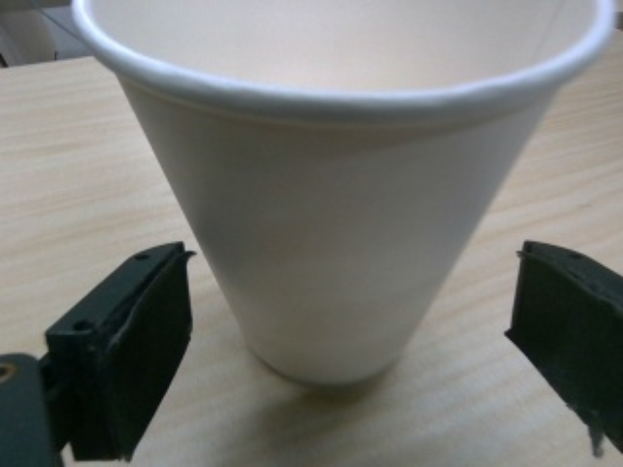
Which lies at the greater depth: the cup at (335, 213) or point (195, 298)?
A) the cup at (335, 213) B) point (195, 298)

B

